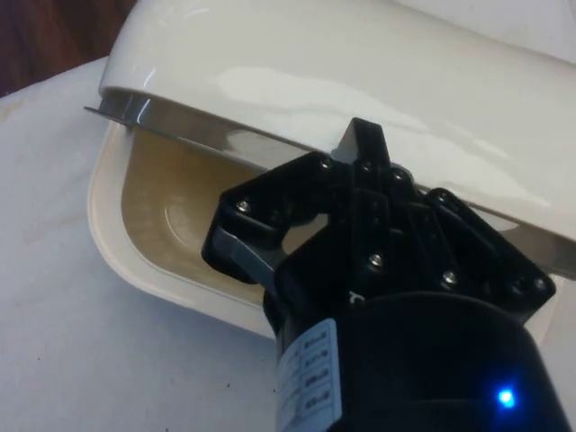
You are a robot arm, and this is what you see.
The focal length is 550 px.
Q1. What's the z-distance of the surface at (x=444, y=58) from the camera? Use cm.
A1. 28.7 cm

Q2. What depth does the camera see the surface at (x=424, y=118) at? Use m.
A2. 0.279 m

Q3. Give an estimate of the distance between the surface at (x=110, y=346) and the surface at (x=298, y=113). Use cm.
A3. 35.8 cm

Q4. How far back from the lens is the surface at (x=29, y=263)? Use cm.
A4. 53.3 cm

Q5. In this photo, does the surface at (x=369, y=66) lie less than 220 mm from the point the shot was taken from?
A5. no

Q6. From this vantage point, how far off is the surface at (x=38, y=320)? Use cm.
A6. 53.3 cm

